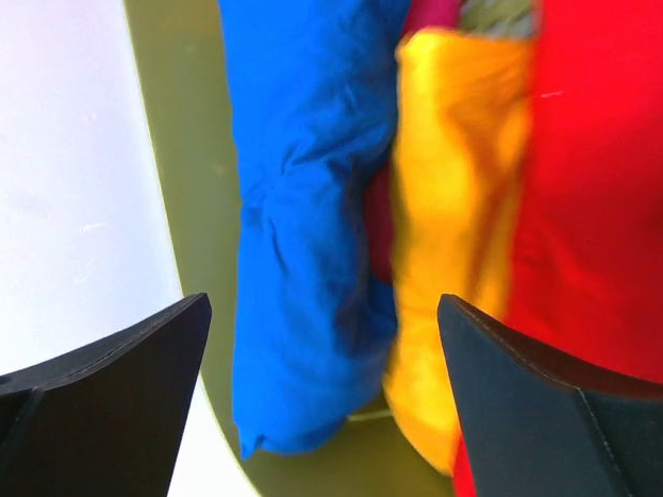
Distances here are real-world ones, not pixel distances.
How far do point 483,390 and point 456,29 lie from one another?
0.158 metres

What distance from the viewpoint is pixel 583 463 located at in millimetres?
61

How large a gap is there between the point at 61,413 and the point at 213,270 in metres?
0.193

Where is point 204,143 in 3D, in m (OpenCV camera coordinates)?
(-0.075, -0.063, 0.248)

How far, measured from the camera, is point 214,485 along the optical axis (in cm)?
30.4

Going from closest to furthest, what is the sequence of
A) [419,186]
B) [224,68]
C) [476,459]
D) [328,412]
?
[476,459]
[419,186]
[328,412]
[224,68]

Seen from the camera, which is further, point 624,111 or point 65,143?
point 65,143

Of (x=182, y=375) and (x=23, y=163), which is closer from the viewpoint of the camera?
(x=182, y=375)

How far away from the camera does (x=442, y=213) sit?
189 mm

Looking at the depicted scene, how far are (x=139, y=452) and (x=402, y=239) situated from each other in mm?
142

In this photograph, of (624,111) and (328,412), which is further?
(328,412)

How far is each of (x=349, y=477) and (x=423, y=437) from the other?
1.92 inches

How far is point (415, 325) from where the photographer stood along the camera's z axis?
0.679ft

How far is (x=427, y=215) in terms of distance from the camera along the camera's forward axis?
19.3cm

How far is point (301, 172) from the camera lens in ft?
0.624

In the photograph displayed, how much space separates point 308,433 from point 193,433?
0.358 ft

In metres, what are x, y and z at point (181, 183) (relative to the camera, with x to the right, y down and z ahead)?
(-0.089, -0.039, 0.250)

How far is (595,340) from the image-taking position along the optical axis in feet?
0.516

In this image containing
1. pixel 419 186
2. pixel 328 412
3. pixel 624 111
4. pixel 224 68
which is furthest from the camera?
pixel 224 68

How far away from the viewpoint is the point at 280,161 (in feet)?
0.653

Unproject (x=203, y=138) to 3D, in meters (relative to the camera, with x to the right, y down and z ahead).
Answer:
(-0.076, -0.065, 0.248)

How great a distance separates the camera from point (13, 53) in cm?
19.9

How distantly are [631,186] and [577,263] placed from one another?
3.9 centimetres
